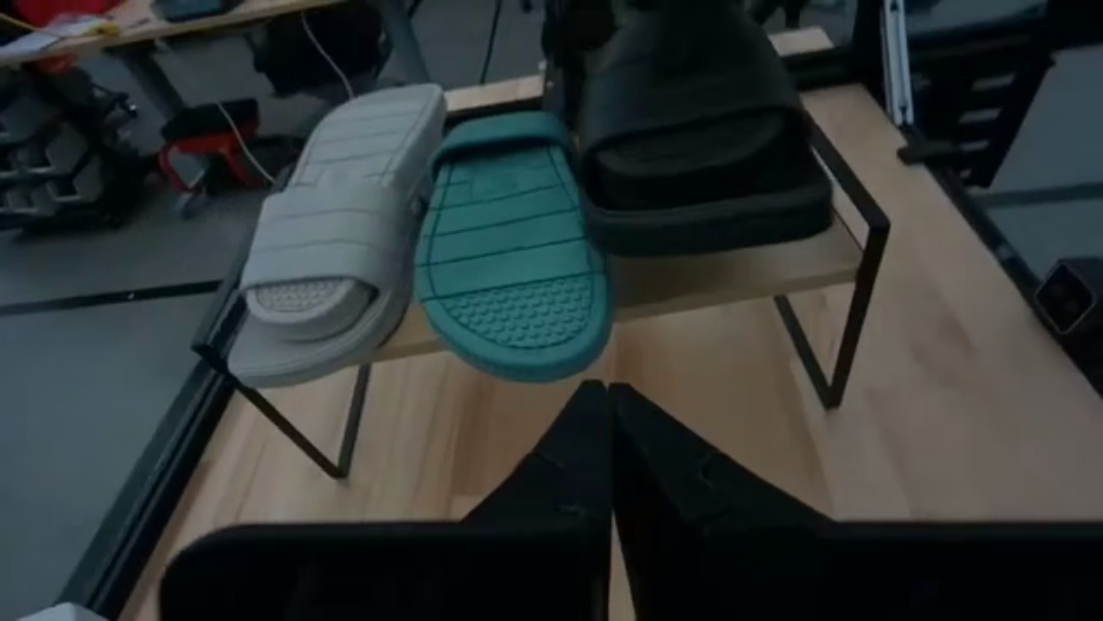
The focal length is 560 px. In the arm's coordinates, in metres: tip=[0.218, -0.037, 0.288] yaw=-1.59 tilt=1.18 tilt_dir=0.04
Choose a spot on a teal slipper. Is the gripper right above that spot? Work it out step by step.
Teal slipper: at (510, 283)
Going straight down, the gripper lands: below the image
Gap right in the image ≈ -0.047 m
Gap up in the image ≈ 0.156 m
Image right, in the arm's axes = (cos(yaw), sin(yaw)) = (cos(-1.59), sin(-1.59)) = (-0.019, -1.000)
Image up, in the arm's axes = (-sin(yaw), cos(yaw)) = (1.000, -0.019)
Move = gap right × image right + gap up × image up = -0.047 × (-0.019, -1.000) + 0.156 × (1.000, -0.019) = (0.157, 0.044) m
Target = tip + move = (0.218, -0.037) + (0.157, 0.044) = (0.375, 0.007) m
Length of the move = √(0.157² + 0.044²) = 0.163 m
Lined up (within 0.02 m)? 0.163 ≥ 0.02, so no
